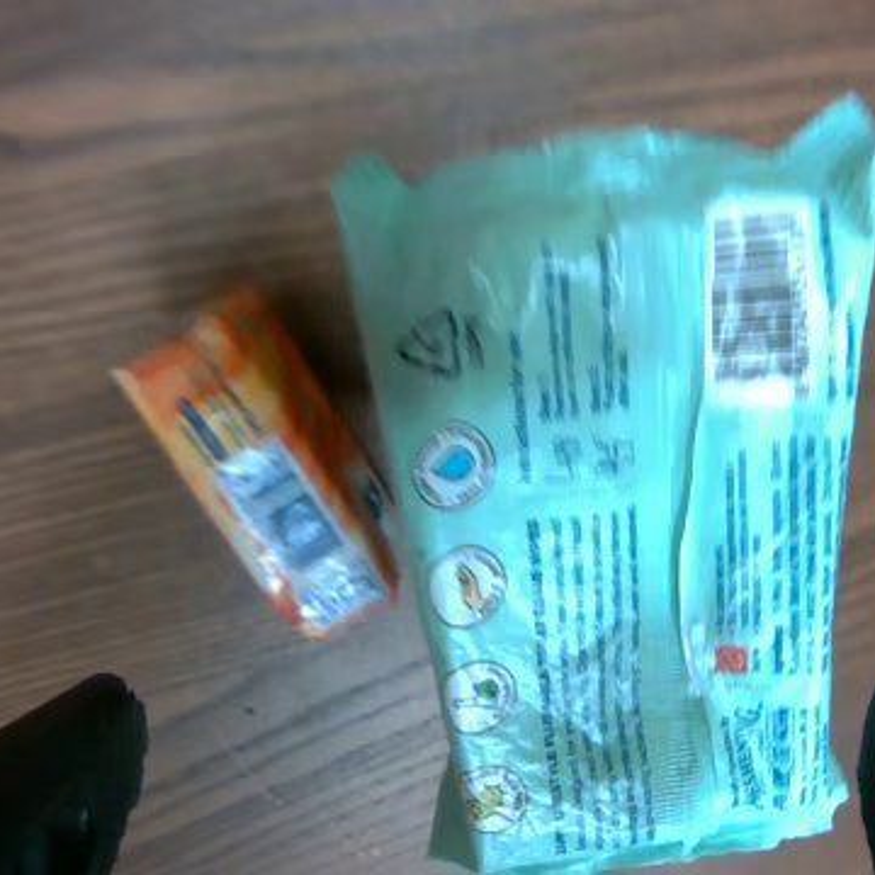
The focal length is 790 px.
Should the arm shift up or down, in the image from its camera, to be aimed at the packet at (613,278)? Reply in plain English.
Up.
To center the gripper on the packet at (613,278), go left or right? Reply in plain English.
I'd say right.
